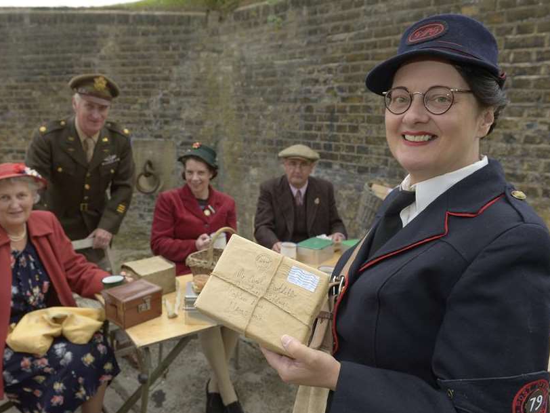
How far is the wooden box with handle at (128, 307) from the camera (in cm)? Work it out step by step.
Edge pixels: (104, 312), (162, 293)
True size ≈ 34.6 cm
Size in pixels = √((162 - 104)² + (312 - 293)²) = 61 px
Focal length ≈ 410 px
Distance = focal length · true size / size in pixels = 410 · 34.6 / 61 = 232.6 cm
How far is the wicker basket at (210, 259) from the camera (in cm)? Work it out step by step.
Edge pixels: (232, 228), (194, 291)
True size ≈ 44.0 cm
Size in pixels = √((232 - 194)² + (291 - 228)²) = 74 px
Distance = focal length · true size / size in pixels = 410 · 44.0 / 74 = 243.8 cm
